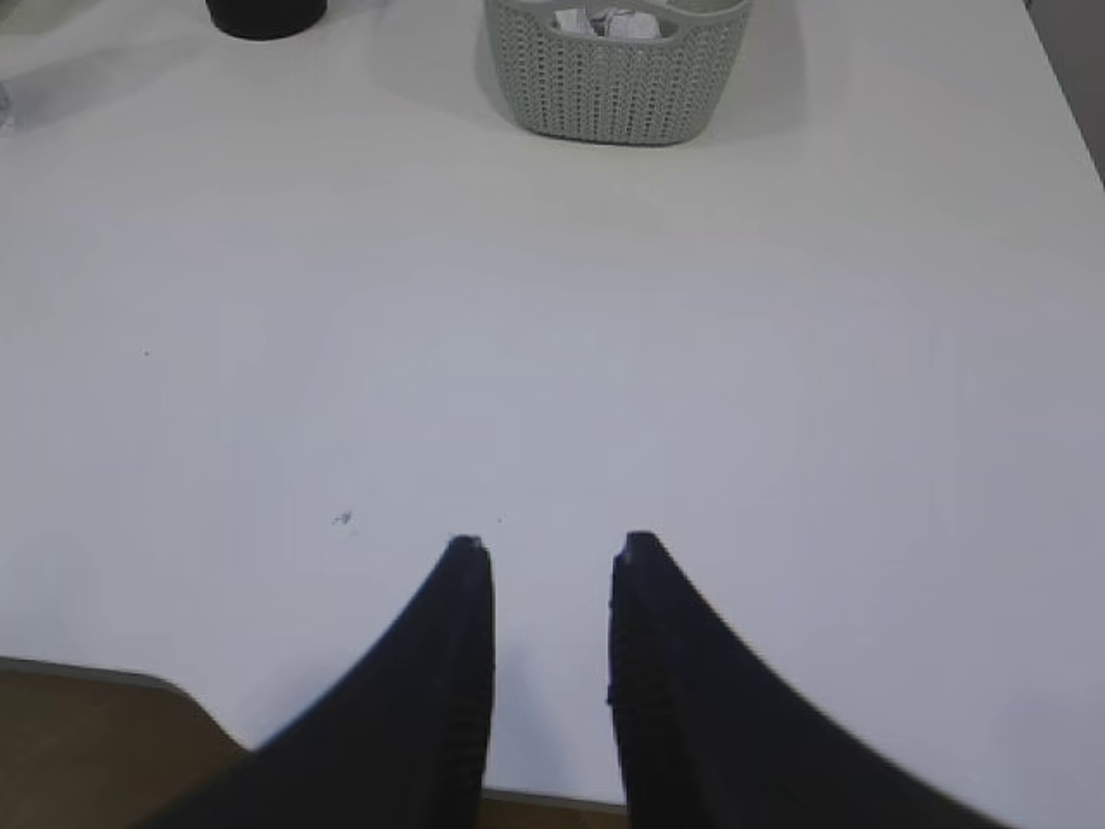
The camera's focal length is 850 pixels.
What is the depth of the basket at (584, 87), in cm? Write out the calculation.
Physical size ≈ 13.1 cm
Edge pixels: (498, 72), (729, 72)
Size in the image = 729 - 498 = 231 px
Distance = focal length × physical size / size in the image = 850 × 13.1 / 231 = 48.2 cm
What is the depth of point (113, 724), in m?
0.317
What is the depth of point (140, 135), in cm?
51.0
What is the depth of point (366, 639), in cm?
33.0
